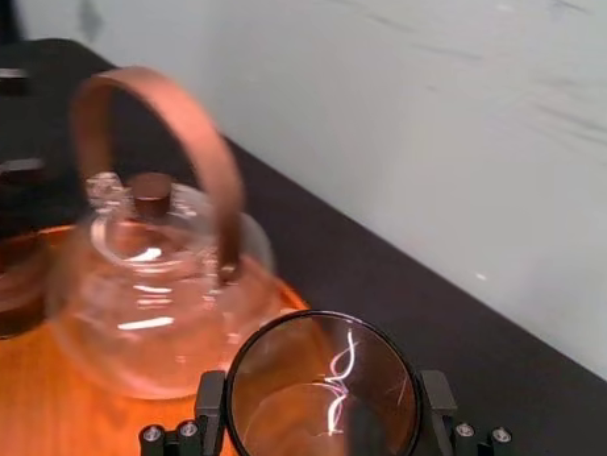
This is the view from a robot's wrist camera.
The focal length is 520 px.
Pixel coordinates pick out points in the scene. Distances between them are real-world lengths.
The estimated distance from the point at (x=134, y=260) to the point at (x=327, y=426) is 5.9 inches.
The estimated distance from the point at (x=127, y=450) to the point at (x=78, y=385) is 2.3 inches.
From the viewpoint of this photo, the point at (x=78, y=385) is 12.9 inches away.
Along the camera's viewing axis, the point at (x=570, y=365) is 14.5 inches out.
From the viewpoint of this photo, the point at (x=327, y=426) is 7.6 inches away.
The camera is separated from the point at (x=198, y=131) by 9.5 inches.
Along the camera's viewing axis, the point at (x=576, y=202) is 13.1 inches out.
